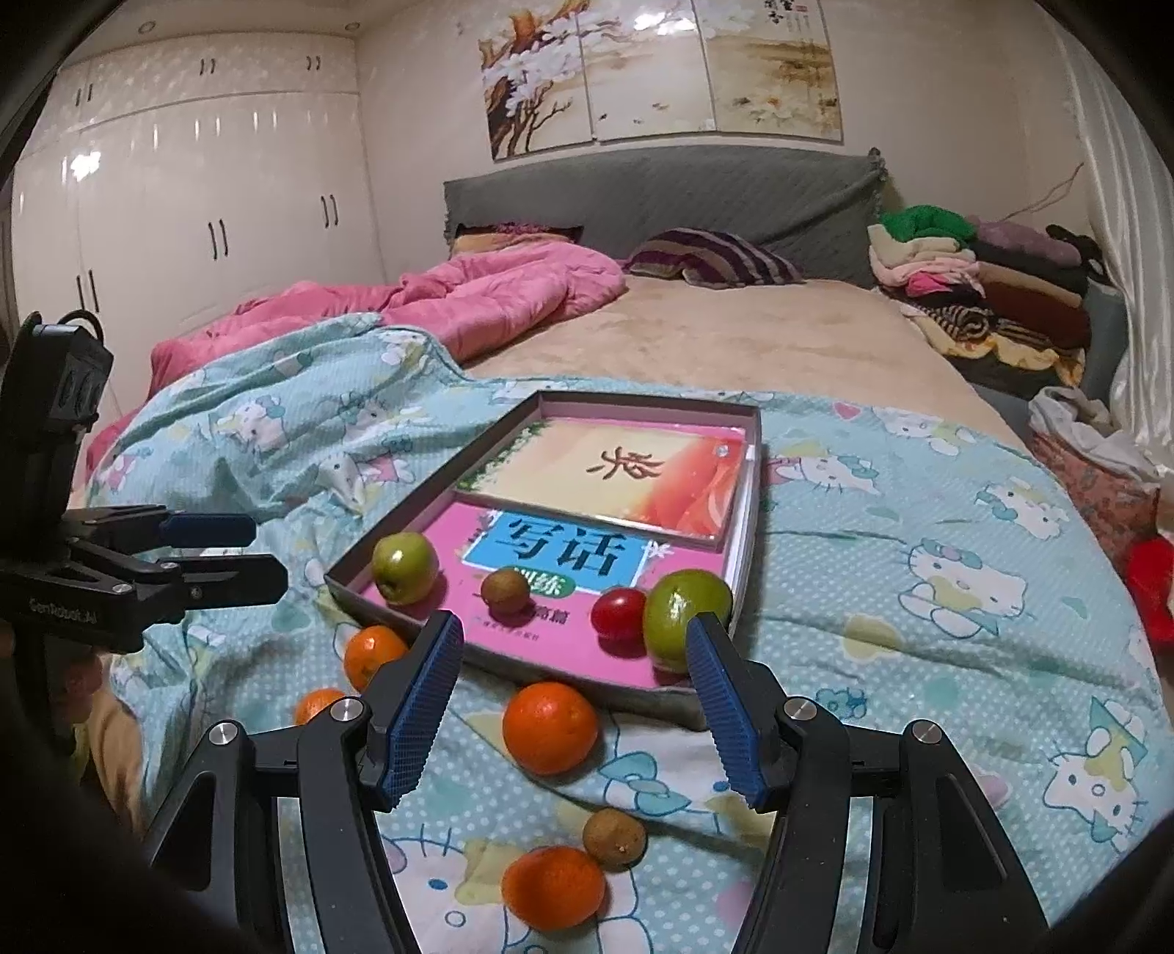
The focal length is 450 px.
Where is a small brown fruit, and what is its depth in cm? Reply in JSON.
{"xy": [505, 591], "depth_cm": 23.5}
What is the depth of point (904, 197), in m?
1.264
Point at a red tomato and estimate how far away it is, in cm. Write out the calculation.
Location: (617, 612)
Endpoints: (614, 641), (620, 587)
Span in the image = √((620 − 614)² + (641 − 587)²) = 54 px
True span ≈ 2.7 cm
Depth = focal length × true span / span in the image = 450 × 2.7 / 54 = 22.5 cm
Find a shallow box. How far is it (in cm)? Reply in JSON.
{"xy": [742, 578], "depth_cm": 21.0}
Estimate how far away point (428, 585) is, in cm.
25.0
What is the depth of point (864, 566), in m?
0.237
